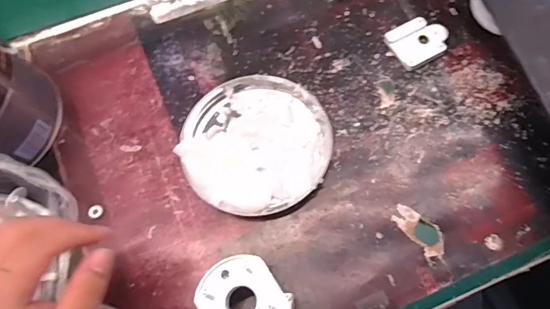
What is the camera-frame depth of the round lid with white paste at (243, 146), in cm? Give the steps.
Opposite edges: (173, 149), (333, 149)
Physical span across the view ≈ 14.2 cm
Span in the image = 333 − 173 = 160 px
Focal length ≈ 420 px
Depth = focal length × physical span / span in the image = 420 × 14.2 / 160 = 37.3 cm
